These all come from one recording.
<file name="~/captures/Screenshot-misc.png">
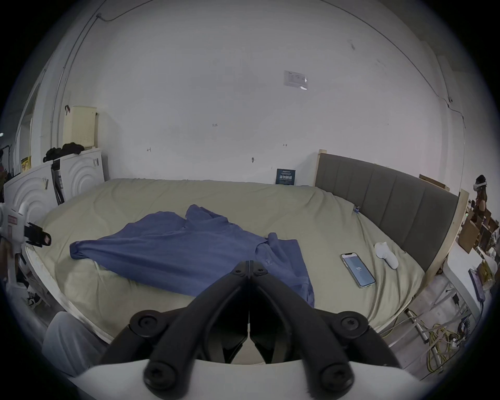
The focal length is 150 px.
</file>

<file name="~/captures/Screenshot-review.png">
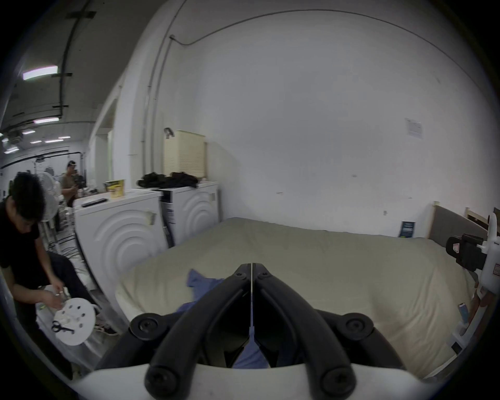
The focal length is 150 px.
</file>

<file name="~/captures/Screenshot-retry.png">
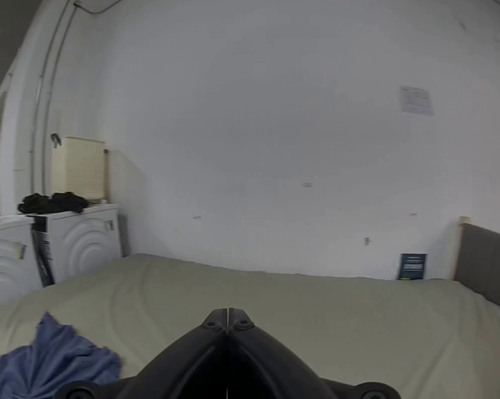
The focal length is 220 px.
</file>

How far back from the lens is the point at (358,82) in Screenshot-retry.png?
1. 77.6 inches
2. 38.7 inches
2. 38.7 inches
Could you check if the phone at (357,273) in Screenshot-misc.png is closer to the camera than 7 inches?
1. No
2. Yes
1. No
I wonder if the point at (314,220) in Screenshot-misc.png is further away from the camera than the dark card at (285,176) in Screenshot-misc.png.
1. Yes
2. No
2. No
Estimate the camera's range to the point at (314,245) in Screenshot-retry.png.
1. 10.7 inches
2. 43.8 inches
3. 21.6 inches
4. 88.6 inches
2. 43.8 inches
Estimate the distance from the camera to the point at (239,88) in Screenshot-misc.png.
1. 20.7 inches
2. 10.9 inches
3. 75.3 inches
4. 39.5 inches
4. 39.5 inches
